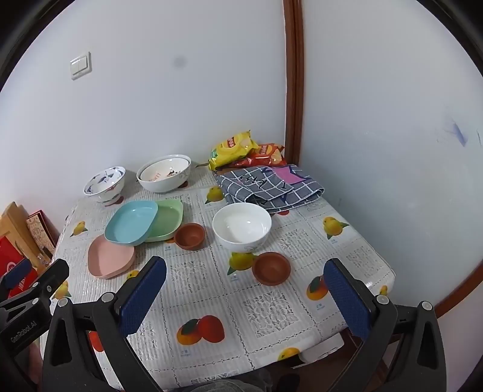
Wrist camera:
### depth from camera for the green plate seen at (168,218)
46.2 cm.

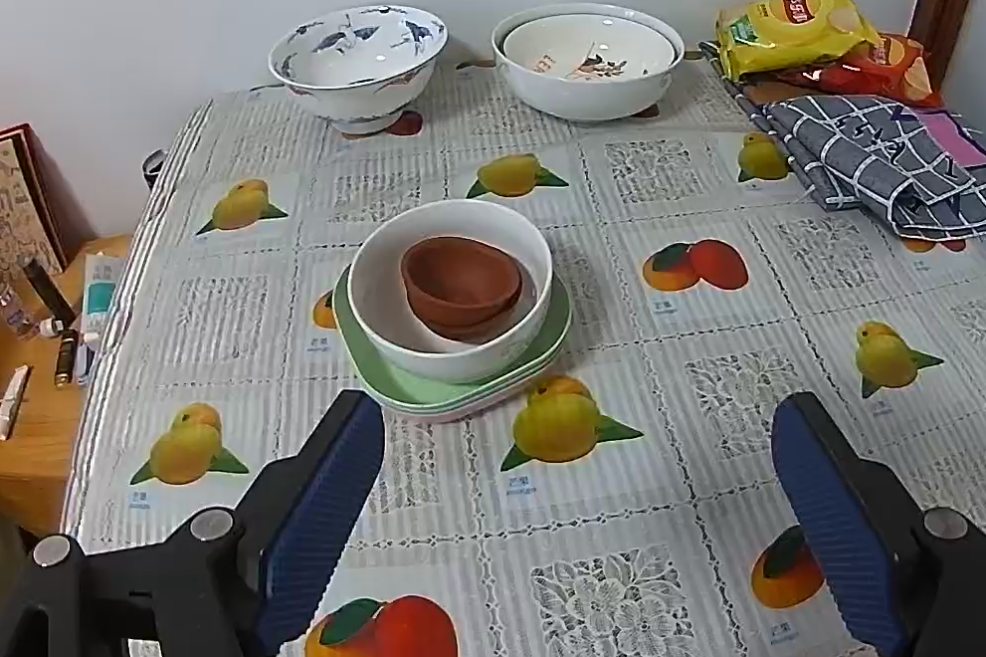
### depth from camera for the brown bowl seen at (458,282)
37.3 cm.

